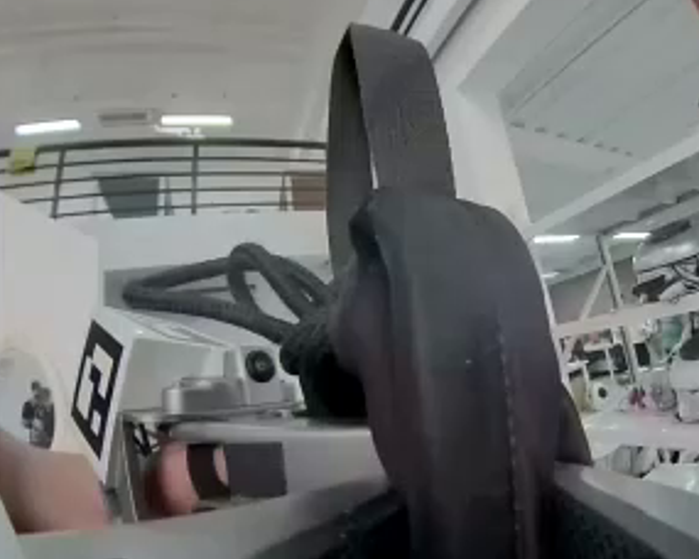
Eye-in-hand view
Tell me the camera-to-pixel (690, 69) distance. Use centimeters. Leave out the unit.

163

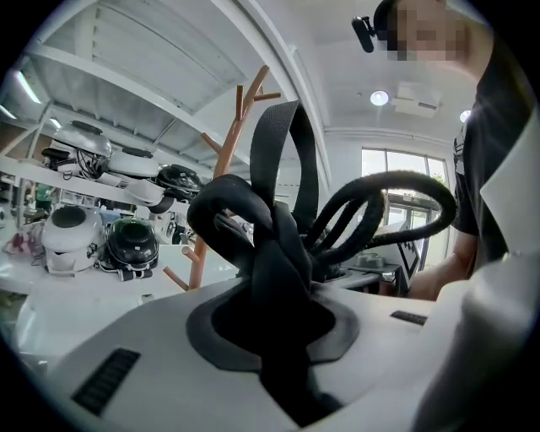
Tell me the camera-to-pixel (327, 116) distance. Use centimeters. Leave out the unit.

402

